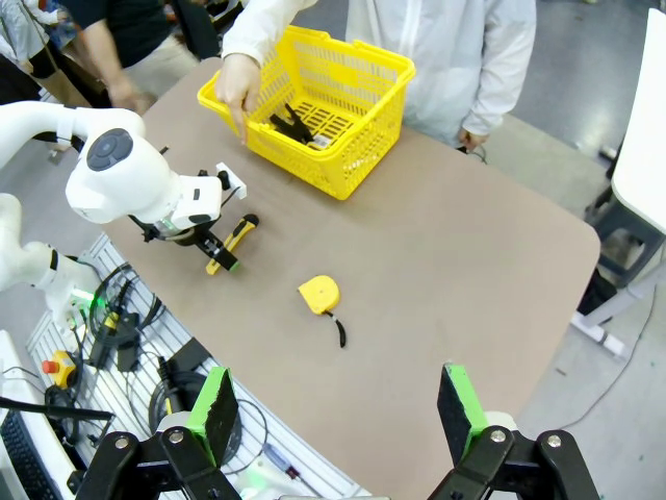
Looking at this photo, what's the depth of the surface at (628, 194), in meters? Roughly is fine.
0.61m or so.
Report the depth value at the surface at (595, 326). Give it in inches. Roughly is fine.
About 52in from the camera.
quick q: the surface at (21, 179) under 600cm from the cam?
Yes
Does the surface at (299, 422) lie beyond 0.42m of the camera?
Yes
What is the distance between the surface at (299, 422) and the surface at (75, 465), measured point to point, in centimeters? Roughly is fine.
~69cm
